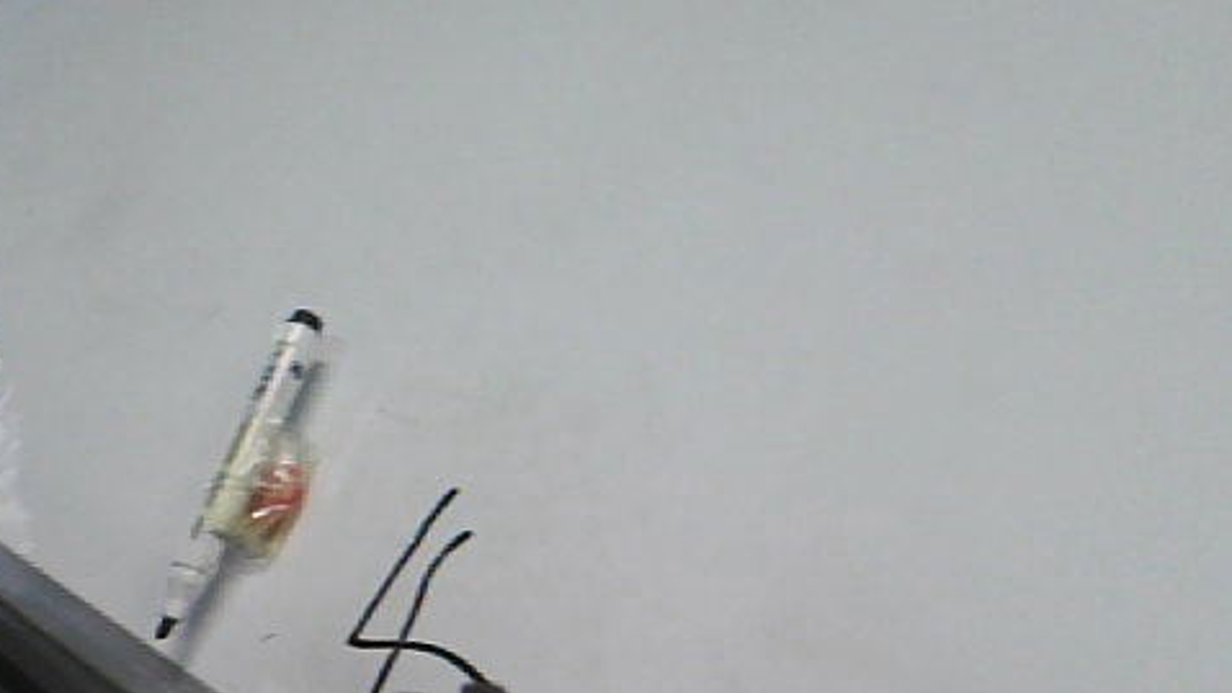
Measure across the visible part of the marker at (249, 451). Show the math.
True size ≈ 13.1 cm
Edges: (163, 637), (314, 315)
Apparent size = √((314 − 163)² + (637 − 315)²) = 356 px
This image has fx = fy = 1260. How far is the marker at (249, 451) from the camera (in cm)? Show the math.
Distance from the camera = focal length × true size ÷ apparent size = 1260 × 13.1 ÷ 356 = 46.4 cm
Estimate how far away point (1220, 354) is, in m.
0.30
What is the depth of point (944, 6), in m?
0.40
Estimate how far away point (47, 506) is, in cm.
54.3
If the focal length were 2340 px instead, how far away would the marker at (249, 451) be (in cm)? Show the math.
Distance from the camera = focal length × true size ÷ apparent size = 2340 × 13.1 ÷ 356 = 86.1 cm
